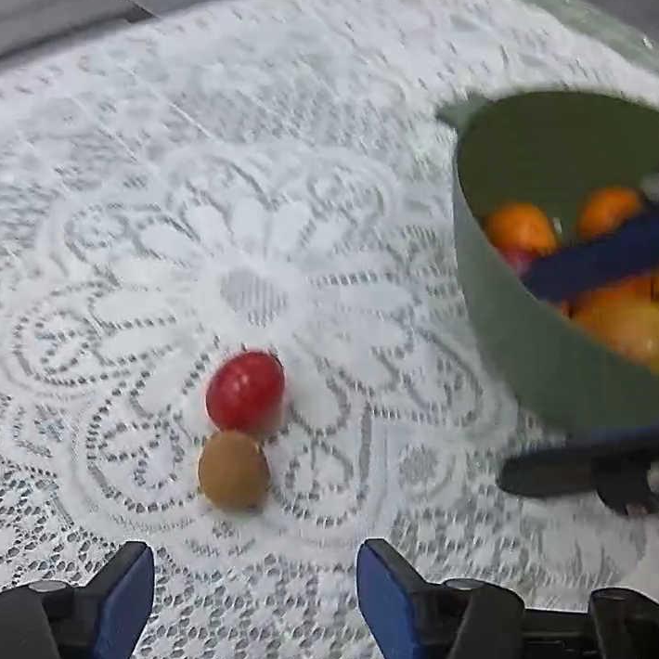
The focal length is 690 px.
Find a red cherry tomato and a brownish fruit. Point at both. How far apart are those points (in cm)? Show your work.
Red cherry tomato: pixel (247, 389), depth ≈ 26.6 cm
Brownish fruit: pixel (231, 465), depth ≈ 25.1 cm
Offset across the image ≈ 2.8 cm
Depth offset = 26.6 - 25.1 = 1.5 cm
Straight-line distance = sqrt(offset across the image^2 + depth offset^2) = sqrt(2.8^2 + 1.5^2) = 3.2 cm
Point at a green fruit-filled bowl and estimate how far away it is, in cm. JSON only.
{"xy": [546, 146], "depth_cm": 31.7}
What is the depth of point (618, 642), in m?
0.080
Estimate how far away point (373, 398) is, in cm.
29.2
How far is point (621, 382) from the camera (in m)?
0.211
